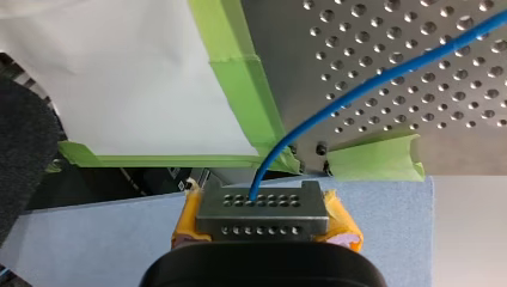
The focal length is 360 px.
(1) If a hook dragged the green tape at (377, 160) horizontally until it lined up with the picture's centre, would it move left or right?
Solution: Left.
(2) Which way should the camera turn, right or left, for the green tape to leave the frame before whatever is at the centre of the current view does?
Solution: Left.
